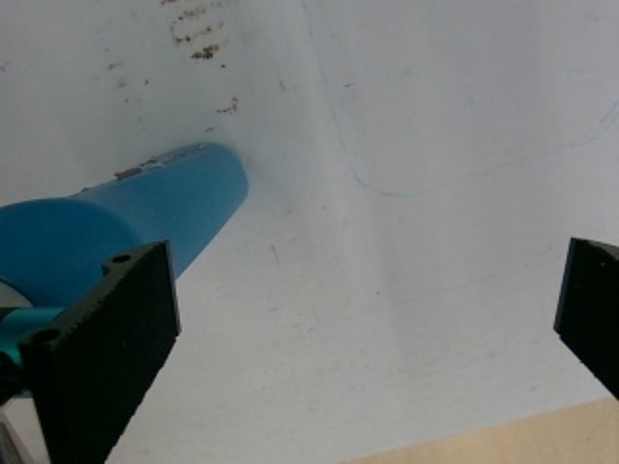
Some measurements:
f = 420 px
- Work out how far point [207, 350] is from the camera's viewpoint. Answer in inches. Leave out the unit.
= 12.0
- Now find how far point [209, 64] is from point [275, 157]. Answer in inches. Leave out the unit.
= 2.6
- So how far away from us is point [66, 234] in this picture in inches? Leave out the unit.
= 4.0
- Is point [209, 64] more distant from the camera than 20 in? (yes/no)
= No.
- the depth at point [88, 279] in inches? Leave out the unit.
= 3.6
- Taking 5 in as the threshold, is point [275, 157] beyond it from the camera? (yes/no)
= Yes.
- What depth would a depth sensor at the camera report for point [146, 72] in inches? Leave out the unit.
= 9.9
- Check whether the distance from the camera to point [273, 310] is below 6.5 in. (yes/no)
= No.
